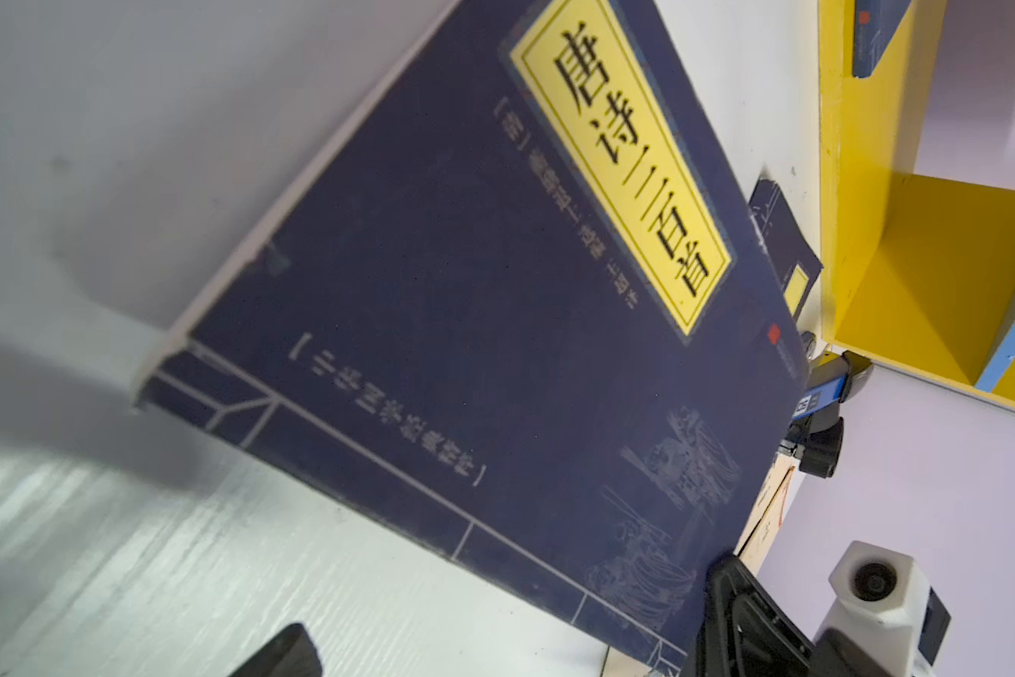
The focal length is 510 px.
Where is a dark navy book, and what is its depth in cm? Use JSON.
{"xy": [491, 334], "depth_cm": 10.5}
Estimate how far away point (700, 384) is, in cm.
17.2
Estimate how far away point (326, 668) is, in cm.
14.5
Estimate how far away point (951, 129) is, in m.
0.57
